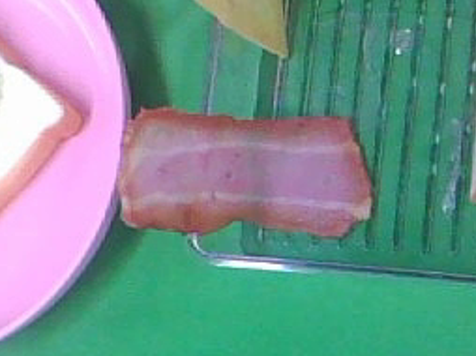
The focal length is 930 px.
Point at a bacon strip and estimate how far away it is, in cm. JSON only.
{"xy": [197, 173], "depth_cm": 34.3}
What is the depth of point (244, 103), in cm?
39.7
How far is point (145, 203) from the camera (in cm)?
32.1
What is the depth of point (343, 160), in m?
0.36
